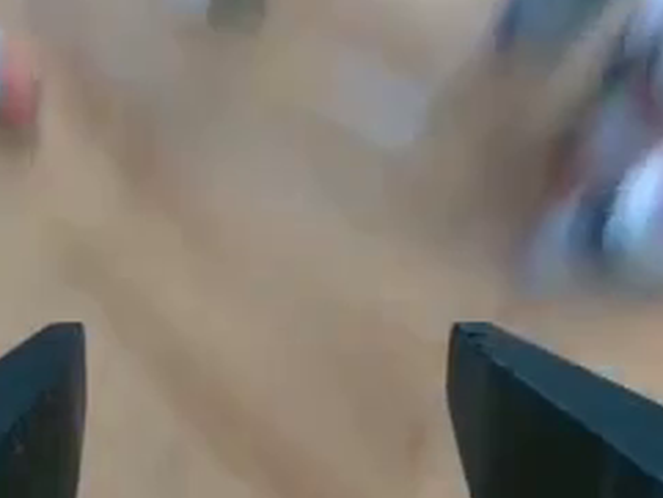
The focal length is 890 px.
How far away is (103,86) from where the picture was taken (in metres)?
0.368

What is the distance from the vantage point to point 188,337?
13.80 inches

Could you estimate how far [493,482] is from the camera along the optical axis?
0.099 metres

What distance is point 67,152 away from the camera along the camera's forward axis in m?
0.359

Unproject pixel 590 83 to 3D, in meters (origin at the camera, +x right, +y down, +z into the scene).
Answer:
(0.108, -0.071, 0.399)

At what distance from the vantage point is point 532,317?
0.372 meters

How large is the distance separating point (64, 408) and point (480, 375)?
0.044 m

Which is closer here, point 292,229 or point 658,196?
point 658,196

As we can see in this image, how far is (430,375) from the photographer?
1.185 ft

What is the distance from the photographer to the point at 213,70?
1.235ft

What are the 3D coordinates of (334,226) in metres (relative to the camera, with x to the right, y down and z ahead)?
(0.000, -0.009, 0.369)

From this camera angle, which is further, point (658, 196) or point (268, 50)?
point (268, 50)

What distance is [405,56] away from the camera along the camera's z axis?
1.280 ft

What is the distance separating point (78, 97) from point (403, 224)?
0.144 m

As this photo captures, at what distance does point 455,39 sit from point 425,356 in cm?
13.7

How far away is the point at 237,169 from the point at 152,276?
0.057 meters

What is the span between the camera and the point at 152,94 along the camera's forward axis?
1.214 feet

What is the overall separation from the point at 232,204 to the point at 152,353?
0.068 meters

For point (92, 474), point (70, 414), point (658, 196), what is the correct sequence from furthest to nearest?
point (92, 474) → point (658, 196) → point (70, 414)

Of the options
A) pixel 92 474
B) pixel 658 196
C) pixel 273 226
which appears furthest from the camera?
pixel 273 226

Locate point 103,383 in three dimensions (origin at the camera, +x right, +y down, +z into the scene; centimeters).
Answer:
(-8.9, 5.2, 34.1)

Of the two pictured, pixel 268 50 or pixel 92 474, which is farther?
pixel 268 50
